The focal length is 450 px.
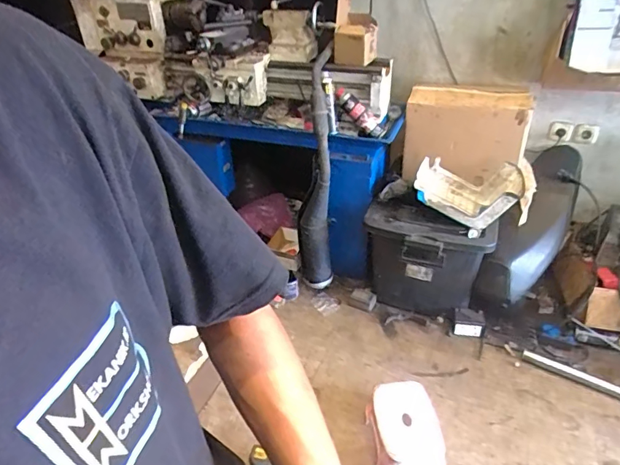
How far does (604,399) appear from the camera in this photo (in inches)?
62.25

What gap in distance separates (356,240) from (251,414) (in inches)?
65.29

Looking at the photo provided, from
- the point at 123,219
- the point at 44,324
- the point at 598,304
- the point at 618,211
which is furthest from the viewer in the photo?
the point at 618,211

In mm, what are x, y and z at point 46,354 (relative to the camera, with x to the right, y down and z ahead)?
(-111, 52, 190)

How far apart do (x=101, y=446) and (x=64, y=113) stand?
160mm

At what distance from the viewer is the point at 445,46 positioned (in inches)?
97.61

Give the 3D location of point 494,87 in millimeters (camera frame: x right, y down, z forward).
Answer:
(826, -650, 2020)

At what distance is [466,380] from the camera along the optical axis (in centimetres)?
168.9

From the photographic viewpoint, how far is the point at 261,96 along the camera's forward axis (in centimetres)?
201.9

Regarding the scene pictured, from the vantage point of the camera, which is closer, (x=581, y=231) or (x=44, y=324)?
(x=44, y=324)

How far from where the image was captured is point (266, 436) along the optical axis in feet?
1.216

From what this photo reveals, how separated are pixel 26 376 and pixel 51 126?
11.0cm

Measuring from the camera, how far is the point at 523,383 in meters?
1.649

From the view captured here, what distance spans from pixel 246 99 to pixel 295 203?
2.558 ft

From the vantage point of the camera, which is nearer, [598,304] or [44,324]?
[44,324]

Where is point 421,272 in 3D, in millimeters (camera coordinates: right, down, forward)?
(457, 165, 1849)

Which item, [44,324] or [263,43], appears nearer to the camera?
[44,324]

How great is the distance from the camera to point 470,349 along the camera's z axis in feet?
5.900

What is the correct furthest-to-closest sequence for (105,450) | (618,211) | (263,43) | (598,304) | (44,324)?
(263,43) → (618,211) → (598,304) → (105,450) → (44,324)

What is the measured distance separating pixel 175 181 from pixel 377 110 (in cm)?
163.7

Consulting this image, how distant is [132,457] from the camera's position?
0.777 ft

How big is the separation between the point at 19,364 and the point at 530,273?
181.3 cm

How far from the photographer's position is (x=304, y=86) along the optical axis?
1954 mm
